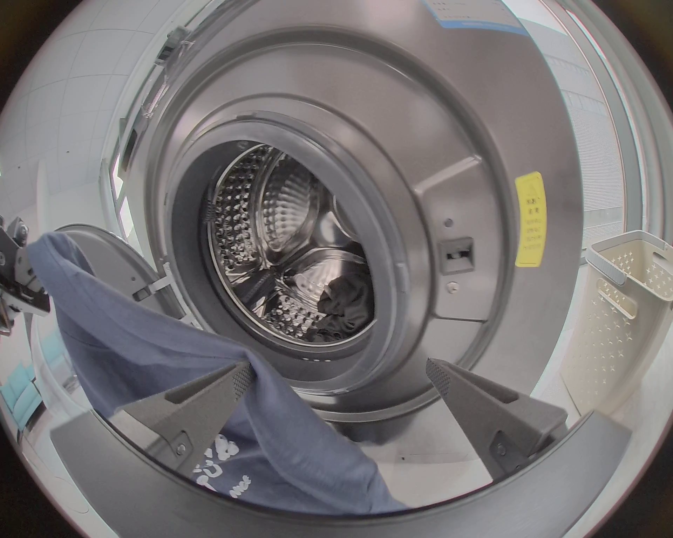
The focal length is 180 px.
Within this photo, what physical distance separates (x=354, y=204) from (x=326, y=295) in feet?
0.932

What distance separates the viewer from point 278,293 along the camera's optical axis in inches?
21.11

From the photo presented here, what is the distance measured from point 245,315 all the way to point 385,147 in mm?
333

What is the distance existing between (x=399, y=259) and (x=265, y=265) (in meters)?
0.506

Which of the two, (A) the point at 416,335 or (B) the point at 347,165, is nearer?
(B) the point at 347,165

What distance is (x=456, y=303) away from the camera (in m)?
0.108

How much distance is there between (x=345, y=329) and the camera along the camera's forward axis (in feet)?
0.936

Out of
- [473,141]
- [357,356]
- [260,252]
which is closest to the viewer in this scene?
[473,141]

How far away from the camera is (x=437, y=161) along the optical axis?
0.083 metres

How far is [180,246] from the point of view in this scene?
0.701 feet

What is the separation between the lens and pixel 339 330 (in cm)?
30.4

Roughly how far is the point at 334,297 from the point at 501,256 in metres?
0.272

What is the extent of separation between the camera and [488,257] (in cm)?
8.9

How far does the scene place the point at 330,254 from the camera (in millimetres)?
449

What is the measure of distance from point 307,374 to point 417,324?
0.178 meters

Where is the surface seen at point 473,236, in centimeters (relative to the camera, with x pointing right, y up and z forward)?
(7.9, 1.8, 9.0)

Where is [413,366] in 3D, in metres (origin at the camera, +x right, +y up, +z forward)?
(0.067, -0.087, 0.141)

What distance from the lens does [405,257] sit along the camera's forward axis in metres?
0.109

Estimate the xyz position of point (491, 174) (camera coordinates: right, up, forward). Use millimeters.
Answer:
(82, 50, 72)

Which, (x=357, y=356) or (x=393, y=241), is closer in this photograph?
(x=393, y=241)

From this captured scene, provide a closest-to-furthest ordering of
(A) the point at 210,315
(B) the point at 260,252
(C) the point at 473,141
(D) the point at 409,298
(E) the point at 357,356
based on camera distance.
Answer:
(C) the point at 473,141 → (D) the point at 409,298 → (E) the point at 357,356 → (A) the point at 210,315 → (B) the point at 260,252

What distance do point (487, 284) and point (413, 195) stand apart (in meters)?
0.073

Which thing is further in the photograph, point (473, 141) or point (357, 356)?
point (357, 356)
